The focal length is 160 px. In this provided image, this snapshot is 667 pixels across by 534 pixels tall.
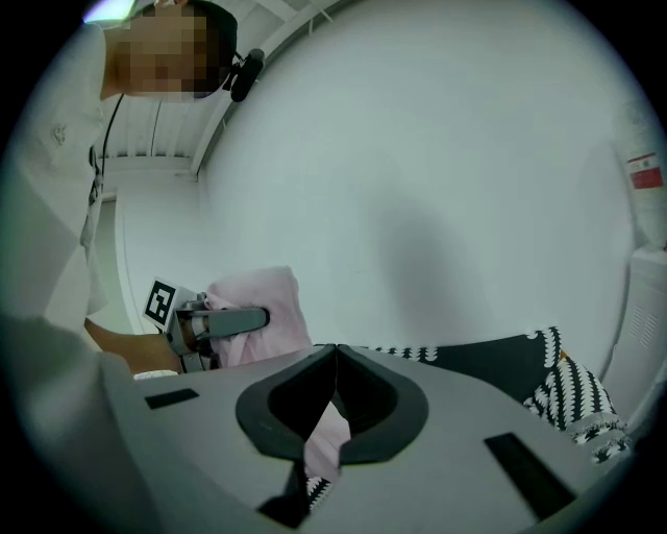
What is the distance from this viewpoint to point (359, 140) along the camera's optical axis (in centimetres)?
55.1

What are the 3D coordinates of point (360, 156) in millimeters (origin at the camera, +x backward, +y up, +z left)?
(-565, 450, -100)

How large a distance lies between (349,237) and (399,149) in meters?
0.397

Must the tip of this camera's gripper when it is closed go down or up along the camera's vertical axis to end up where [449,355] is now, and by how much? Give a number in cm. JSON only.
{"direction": "down", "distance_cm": 27.8}

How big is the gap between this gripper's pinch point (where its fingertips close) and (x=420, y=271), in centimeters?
52.8

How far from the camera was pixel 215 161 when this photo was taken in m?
1.267

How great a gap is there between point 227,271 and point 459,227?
5.580 feet

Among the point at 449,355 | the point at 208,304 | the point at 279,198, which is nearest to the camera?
the point at 208,304

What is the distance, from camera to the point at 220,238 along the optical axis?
4.345 ft

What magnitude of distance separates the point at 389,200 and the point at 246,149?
45.93 inches

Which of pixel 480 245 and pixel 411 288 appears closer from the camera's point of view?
pixel 480 245

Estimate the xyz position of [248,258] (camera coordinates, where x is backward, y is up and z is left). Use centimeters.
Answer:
(-108.5, 6.4, 64.9)

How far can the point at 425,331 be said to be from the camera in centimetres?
54.4

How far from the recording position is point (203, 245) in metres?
1.418

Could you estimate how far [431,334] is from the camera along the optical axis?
530mm

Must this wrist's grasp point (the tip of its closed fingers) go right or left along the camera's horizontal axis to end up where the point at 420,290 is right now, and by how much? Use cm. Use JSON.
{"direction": "right", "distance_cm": 32.1}

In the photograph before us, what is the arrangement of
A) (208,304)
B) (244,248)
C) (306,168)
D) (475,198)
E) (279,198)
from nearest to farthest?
1. (208,304)
2. (475,198)
3. (306,168)
4. (279,198)
5. (244,248)

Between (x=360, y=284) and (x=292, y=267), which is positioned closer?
(x=360, y=284)

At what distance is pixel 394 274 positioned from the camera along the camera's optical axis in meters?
0.582

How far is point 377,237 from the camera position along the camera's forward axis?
1.944ft

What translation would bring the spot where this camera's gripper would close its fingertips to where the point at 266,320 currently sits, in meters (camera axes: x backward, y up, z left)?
(-0.085, -0.018, 0.084)

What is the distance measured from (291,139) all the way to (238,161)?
63.5 centimetres

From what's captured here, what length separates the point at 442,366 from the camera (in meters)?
0.461

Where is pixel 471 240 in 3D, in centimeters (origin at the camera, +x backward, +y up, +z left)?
(-41.6, 8.6, -44.4)

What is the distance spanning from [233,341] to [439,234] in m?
0.608

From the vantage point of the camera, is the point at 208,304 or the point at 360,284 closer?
the point at 208,304

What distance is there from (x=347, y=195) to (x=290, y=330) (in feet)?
1.917
